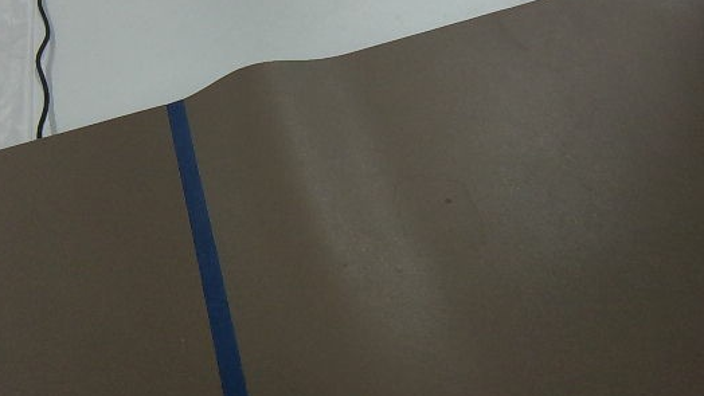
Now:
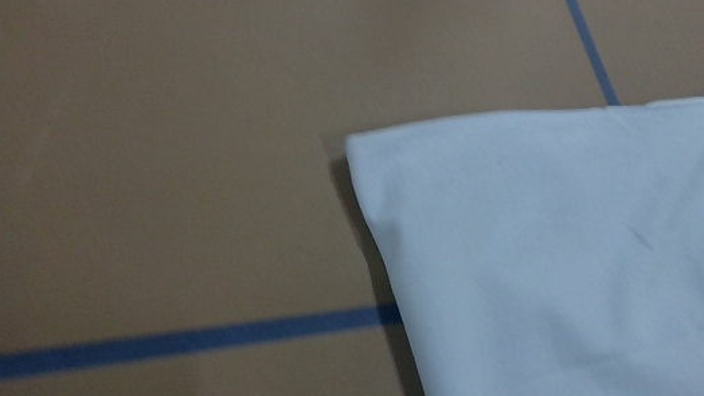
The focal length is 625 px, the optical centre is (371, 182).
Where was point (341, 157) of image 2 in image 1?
out of view
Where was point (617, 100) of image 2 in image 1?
out of view
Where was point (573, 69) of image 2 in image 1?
out of view
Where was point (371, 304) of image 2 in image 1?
out of view
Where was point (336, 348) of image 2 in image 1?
out of view
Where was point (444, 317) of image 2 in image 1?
out of view
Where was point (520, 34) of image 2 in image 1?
out of view
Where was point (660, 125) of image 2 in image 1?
out of view
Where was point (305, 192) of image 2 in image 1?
out of view
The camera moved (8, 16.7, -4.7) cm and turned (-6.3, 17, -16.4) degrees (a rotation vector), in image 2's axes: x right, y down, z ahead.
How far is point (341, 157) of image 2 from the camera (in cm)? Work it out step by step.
Match in image 1: out of view, so can't triangulate
Depth by eye ≈ 31.3 cm
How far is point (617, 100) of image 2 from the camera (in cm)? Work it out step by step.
Match in image 1: out of view, so can't triangulate
Depth by eye ≈ 40.4 cm
